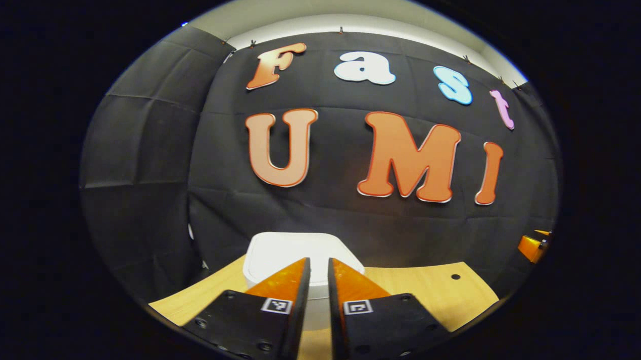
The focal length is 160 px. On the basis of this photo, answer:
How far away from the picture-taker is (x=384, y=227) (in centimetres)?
53.9

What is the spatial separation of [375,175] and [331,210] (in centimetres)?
20.8

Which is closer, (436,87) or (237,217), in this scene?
(436,87)

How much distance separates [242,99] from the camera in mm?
585

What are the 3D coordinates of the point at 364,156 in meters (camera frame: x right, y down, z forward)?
(0.143, -0.088, 0.503)

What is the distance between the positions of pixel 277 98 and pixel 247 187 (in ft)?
1.422

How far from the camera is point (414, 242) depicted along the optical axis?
1.721 feet

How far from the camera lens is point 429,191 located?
473 mm

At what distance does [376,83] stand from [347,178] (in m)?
0.407

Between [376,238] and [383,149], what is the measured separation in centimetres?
37.0

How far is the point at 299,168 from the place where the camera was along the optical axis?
0.551 meters

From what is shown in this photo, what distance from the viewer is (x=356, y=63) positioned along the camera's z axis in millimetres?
462

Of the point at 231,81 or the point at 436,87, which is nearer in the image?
the point at 436,87

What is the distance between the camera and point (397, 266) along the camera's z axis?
1.836ft

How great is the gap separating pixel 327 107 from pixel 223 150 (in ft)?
1.558

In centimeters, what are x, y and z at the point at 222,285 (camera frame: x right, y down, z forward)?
(-34.9, 42.1, 37.6)

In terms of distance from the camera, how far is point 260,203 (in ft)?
2.091

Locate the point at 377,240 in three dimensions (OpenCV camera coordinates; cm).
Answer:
(21.9, 26.1, 55.5)

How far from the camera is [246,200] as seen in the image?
63.4cm

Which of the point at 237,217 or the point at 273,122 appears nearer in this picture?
the point at 273,122

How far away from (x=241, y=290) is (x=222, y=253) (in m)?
0.407
